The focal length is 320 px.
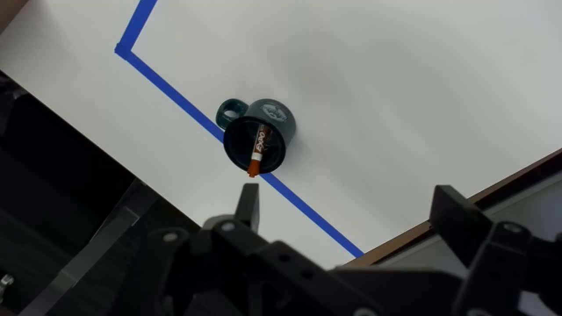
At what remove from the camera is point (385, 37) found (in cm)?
46.2

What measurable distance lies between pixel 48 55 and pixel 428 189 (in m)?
0.759

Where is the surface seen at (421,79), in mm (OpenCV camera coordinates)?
(205, -118, 478)

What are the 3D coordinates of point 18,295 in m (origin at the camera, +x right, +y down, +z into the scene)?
(-2.522, 1.295, 3.074)

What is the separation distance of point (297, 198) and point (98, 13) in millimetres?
489

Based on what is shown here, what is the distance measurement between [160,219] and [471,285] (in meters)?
2.051

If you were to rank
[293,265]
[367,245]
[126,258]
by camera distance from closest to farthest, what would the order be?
[293,265], [367,245], [126,258]

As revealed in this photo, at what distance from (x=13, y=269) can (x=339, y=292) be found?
3786 millimetres

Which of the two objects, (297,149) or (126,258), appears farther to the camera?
(126,258)

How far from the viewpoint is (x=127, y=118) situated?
656 mm

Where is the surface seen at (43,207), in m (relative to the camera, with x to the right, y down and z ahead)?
(-0.879, 0.178, 1.181)

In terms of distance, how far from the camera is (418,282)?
0.296 feet

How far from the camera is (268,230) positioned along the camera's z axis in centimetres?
71.4

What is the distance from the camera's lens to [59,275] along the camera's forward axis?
2.935 feet

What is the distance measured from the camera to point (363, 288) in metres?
0.088

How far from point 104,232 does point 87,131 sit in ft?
1.692

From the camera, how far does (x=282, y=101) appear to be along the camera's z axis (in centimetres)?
55.1

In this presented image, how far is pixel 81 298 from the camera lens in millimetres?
2720

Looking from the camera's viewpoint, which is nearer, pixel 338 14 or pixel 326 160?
pixel 338 14

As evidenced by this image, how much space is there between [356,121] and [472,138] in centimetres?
17.8

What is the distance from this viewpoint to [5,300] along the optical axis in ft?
10.408

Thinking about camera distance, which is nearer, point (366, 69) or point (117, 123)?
point (366, 69)

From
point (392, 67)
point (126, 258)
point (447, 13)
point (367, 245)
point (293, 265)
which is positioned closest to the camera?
point (293, 265)
